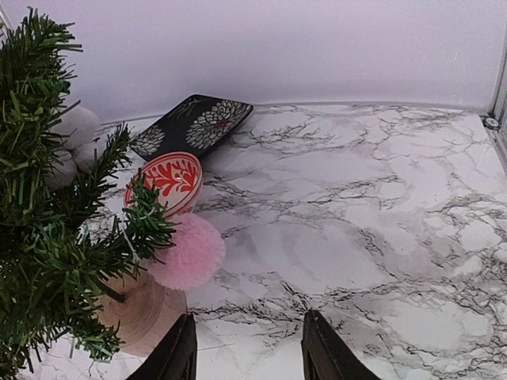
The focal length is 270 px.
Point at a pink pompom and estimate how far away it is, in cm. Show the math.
Position in the image: (198, 255)
Edge pixels: (172, 288), (207, 221)
Apparent size = √((207 - 172)² + (288 - 221)²) = 76 px
Physical size ≈ 5.7 cm
Distance from the camera = focal length × physical size / apparent size = 270 × 5.7 / 76 = 20.2 cm
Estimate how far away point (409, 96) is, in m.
0.427
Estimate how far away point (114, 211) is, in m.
0.423
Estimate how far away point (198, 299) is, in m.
0.281
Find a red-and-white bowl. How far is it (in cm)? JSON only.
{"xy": [175, 173], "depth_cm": 39.1}
